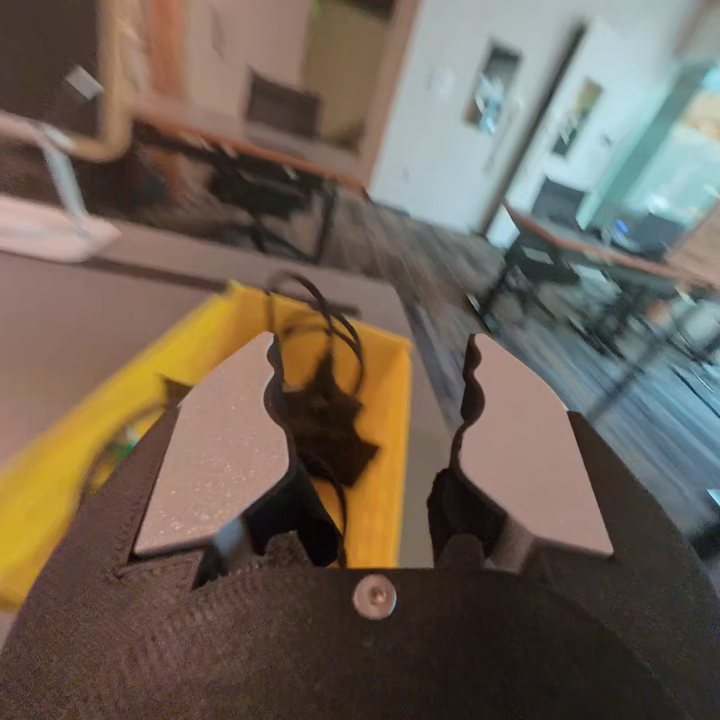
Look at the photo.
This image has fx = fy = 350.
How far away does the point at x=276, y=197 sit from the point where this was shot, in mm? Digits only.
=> 1918
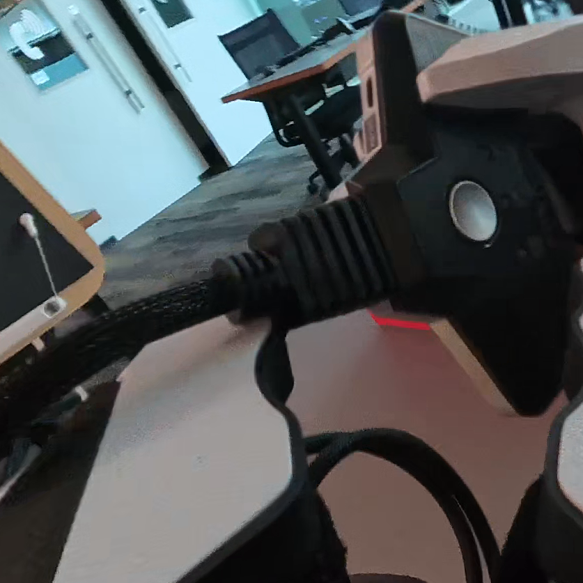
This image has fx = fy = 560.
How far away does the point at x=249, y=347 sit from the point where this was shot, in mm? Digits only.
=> 100
